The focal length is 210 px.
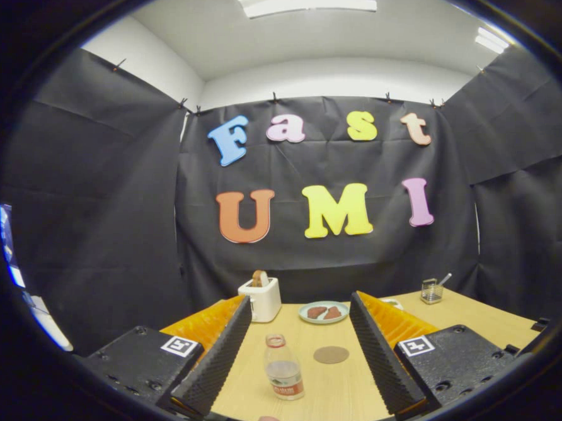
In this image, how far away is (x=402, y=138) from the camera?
106.0 centimetres

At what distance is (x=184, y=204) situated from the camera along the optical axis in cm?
109.8

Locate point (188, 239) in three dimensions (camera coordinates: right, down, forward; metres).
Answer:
(-0.525, 0.182, 1.077)

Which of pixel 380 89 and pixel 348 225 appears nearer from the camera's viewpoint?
pixel 348 225

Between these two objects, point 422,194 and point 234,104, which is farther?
point 234,104

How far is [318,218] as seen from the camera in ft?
3.335

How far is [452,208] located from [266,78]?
216.2cm

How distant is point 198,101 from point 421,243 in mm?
2622

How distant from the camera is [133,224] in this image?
2.701ft

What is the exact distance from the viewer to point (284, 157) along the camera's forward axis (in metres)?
1.121

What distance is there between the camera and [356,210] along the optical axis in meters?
1.004

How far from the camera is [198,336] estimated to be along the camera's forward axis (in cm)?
8.5

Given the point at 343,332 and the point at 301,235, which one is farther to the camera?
the point at 301,235

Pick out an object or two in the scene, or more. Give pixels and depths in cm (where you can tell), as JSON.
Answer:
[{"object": "white toaster", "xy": [261, 297], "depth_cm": 69.6}, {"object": "small clear bottle", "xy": [284, 367]}, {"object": "pale plate", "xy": [322, 320], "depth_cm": 60.2}, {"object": "clear glass cup", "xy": [432, 291]}, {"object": "wooden table", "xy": [332, 391]}, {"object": "round brown coaster", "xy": [331, 353], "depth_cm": 41.4}]

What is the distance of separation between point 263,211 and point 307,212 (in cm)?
22.2

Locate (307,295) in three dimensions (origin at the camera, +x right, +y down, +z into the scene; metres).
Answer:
(0.124, 0.478, 0.927)

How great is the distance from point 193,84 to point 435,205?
2732 mm

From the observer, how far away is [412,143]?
1.039 meters
